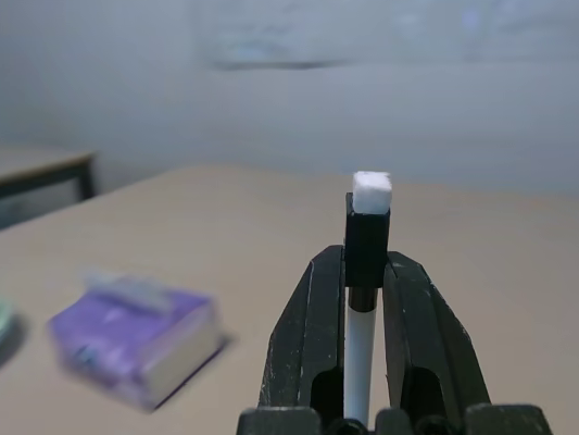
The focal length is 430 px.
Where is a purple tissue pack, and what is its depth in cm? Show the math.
Location: (138, 351)
Endpoints: (57, 350), (221, 347)
Apparent size = √((221 − 57)² + (350 − 347)²) = 164 px
True size ≈ 14.7 cm
Distance from the camera = focal length × true size / apparent size = 430 × 14.7 / 164 = 38.5 cm
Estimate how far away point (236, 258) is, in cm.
63.9
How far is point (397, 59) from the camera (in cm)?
134.6
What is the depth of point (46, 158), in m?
1.345
